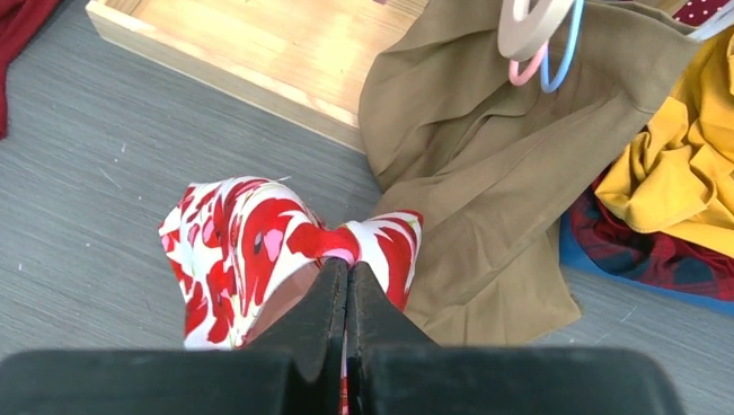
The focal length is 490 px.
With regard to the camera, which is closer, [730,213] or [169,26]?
[730,213]

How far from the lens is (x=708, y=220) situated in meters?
0.501

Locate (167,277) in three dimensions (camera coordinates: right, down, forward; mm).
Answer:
(-214, 76, 515)

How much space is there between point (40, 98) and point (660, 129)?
0.680m

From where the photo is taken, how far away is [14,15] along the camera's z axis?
1.893 ft

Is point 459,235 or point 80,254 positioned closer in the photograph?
point 459,235

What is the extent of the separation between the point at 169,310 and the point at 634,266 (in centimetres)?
45.5

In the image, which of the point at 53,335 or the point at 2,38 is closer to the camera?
the point at 53,335

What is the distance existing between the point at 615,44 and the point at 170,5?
553 mm

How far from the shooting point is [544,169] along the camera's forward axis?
0.326m

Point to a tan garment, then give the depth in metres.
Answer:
(492, 160), 0.367 metres

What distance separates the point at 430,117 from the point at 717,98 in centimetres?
31.4

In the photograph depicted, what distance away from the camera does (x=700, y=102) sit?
21.53 inches

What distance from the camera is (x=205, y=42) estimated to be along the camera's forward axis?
2.013 ft

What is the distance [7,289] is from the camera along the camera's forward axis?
0.491 metres

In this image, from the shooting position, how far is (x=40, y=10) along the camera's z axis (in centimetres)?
58.2

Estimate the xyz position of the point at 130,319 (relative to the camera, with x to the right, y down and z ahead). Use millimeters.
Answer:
(-246, 117, 497)

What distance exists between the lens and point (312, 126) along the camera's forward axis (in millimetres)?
586
